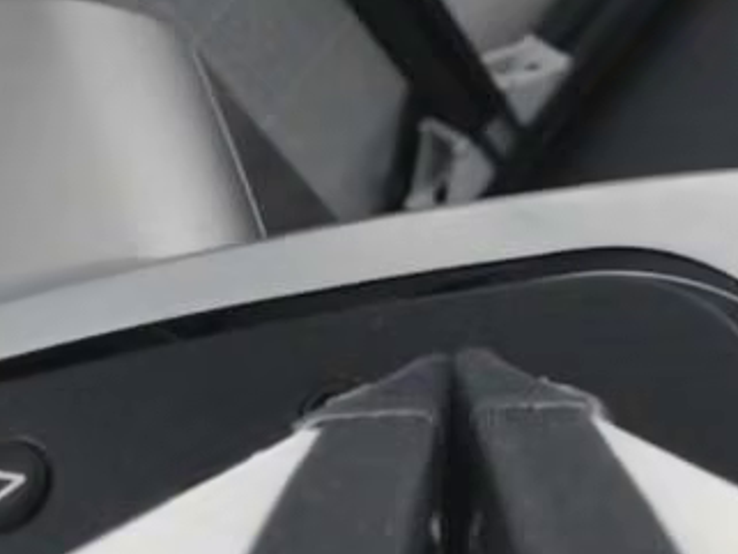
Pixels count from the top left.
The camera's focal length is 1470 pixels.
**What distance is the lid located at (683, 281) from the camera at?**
Roughly 6.6in from the viewpoint.

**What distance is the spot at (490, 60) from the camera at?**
Roughly 19.4in from the viewpoint.

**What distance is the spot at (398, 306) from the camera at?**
Roughly 6.9in from the viewpoint.

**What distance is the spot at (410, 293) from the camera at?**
Roughly 6.9in from the viewpoint.

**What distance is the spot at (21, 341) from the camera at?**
Roughly 7.3in from the viewpoint.

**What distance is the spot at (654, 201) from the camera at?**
Roughly 6.8in from the viewpoint.

